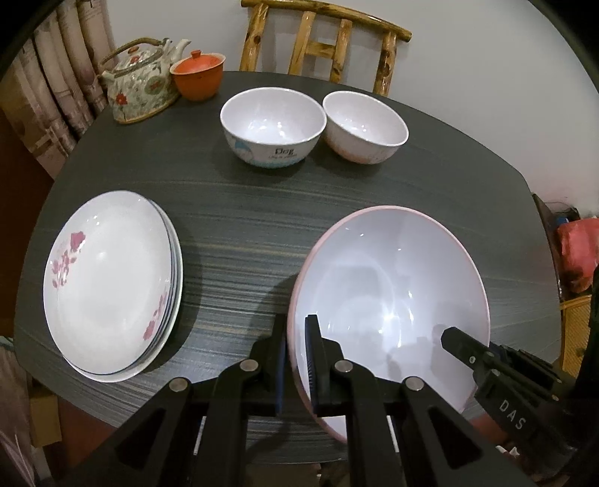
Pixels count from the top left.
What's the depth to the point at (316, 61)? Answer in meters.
0.447 m
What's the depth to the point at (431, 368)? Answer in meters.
0.148 m
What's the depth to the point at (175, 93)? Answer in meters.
0.267 m
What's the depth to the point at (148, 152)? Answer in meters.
0.237 m
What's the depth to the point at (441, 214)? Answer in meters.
0.274 m
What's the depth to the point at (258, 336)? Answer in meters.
0.188 m
